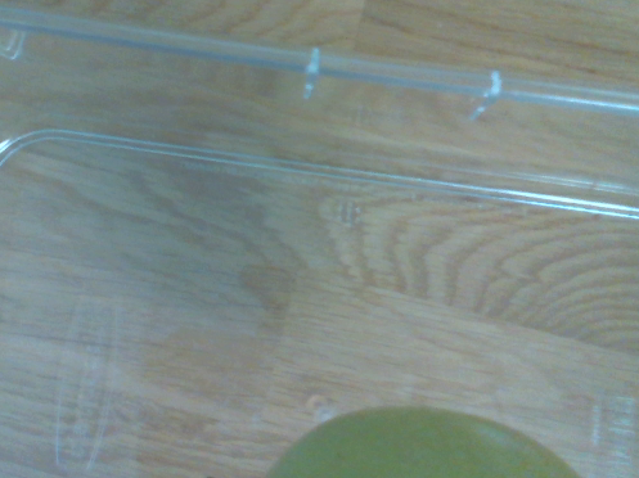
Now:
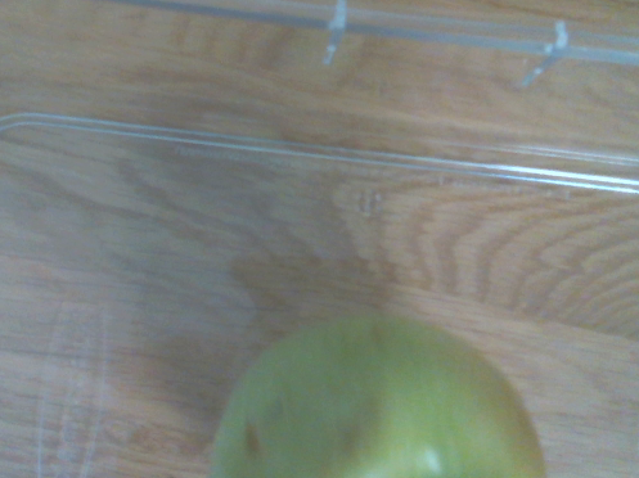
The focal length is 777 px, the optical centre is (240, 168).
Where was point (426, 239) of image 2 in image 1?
[399, 248]
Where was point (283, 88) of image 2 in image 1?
[276, 112]
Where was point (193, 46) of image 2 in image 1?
[198, 75]
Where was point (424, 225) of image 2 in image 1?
[398, 236]
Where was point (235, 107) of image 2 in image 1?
[234, 128]
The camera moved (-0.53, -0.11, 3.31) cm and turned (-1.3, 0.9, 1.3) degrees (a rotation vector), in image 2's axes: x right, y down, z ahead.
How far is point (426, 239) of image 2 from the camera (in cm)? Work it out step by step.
Match in image 1: (399, 248)
Lens distortion: small
Corrected for the turn = (399, 248) rotated by (1.3, -0.9, -1.3) degrees = (388, 227)
Shift in x = 388 - 426 = -38 px
Pixels from centre = 388 - 240 = 148 px
Depth = (focal length * move right - pixels from centre * move ahead) / shift = (777 * (-0.53) - 148 * 3.31) / (-38) = (-411.81 - 489.88) / (-38) = -901.69 / (-38) = 23.7 cm
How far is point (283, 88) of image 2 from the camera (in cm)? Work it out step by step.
Match in image 1: (276, 112)
Lens distortion: small
Corrected for the turn = (276, 112) rotated by (1.3, -0.9, -1.3) degrees = (262, 94)
Shift in x = 262 - 283 = -21 px
Pixels from centre = 262 - 240 = 22 px
Depth = (focal length * move right - pixels from centre * move ahead) / shift = (777 * (-0.53) - 22 * 3.31) / (-21) = (-411.81 - 72.82) / (-21) = -484.63 / (-21) = 23.1 cm
